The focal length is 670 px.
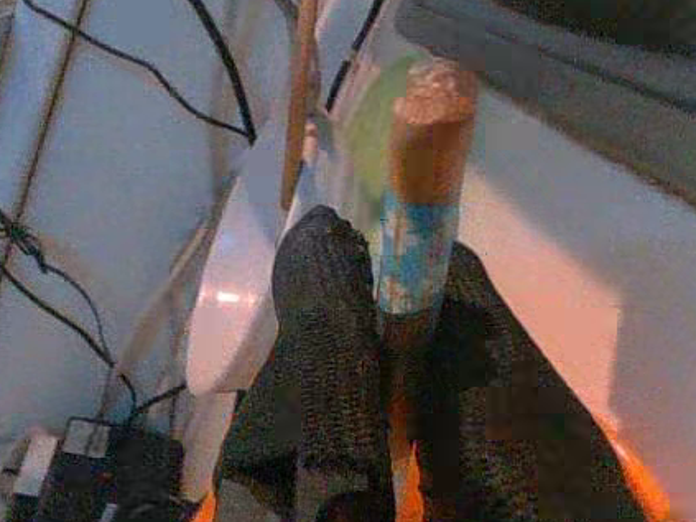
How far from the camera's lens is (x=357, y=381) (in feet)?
0.21

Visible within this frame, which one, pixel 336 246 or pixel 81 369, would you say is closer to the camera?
pixel 336 246

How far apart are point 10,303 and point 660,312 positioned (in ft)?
1.72

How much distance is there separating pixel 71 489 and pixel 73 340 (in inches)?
4.88

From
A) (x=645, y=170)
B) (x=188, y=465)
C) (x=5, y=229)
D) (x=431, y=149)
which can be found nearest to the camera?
(x=431, y=149)

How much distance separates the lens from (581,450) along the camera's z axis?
0.06 meters

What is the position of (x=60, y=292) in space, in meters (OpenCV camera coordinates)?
(-0.242, 0.028, 0.549)

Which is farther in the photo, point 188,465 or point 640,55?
point 188,465

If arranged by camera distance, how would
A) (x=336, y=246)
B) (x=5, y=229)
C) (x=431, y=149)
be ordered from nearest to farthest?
(x=431, y=149) → (x=336, y=246) → (x=5, y=229)

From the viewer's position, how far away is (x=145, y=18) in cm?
46.3

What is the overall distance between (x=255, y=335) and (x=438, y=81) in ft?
0.76

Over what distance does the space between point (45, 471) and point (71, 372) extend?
88 mm

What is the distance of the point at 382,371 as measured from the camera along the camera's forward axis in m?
0.08

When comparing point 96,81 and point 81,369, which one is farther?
point 81,369

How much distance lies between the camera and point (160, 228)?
53.9cm

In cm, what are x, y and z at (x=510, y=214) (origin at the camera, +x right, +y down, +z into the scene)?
(6.1, -1.7, 25.1)

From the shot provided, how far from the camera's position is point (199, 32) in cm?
47.4

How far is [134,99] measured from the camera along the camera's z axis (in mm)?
488

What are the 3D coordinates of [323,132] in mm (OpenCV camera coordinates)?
(-11, -56, 292)

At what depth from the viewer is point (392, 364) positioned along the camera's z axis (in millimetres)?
77

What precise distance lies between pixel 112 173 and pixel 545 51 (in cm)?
36.1

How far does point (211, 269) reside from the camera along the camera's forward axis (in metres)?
0.40

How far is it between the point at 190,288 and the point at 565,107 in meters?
0.40
